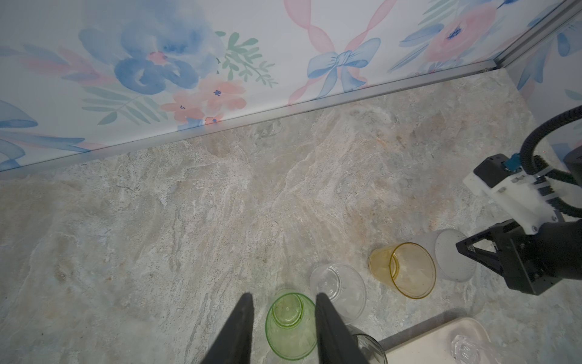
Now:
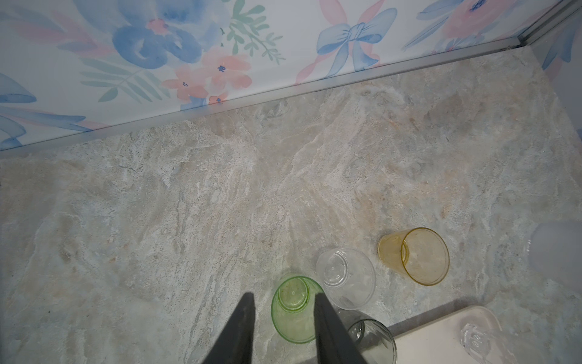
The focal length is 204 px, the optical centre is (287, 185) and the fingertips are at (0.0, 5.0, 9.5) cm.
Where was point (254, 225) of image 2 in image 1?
[249, 242]
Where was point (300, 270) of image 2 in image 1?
[294, 285]
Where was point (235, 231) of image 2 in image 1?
[231, 248]
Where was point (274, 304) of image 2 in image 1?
[268, 320]
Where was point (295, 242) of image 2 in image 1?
[288, 258]
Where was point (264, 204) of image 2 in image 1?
[258, 221]
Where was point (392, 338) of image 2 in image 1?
[383, 352]
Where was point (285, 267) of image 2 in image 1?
[280, 283]
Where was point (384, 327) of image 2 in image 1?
[375, 341]
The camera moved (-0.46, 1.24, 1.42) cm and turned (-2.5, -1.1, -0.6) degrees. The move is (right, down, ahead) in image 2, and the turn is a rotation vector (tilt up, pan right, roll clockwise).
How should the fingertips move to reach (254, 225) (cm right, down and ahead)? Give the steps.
In image 1: (249, 242)
Lens distortion: small
Without the rotation = (249, 242) rotated by (2.5, 1.1, 0.6) degrees = (253, 232)
Disparity in y = 232 - 225 = 7 px, too small to triangulate
Depth ≈ 34.7 cm
Right of the camera ≈ -5.5 cm
Down from the camera ≈ 6.5 cm
From the fingertips = (right, down, depth) - fingertips = (-5.5, 6.5, 34.7) - (0.0, 5.0, 9.5) = (-5.5, 1.5, 25.2) cm
Is that point where the fingertips would close? no
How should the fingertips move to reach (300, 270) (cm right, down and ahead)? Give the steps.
In image 1: (294, 285)
Lens distortion: small
Without the rotation = (294, 285) rotated by (2.5, 1.1, 0.6) degrees = (297, 274)
Disparity in y = 274 - 270 = 4 px, too small to triangulate
Depth ≈ 33.9 cm
Right of the camera ≈ 2.2 cm
Down from the camera ≈ 13.2 cm
From the fingertips = (right, down, depth) - fingertips = (2.2, 13.2, 33.9) - (0.0, 5.0, 9.5) = (2.2, 8.2, 24.4) cm
Is that point where the fingertips would close? no
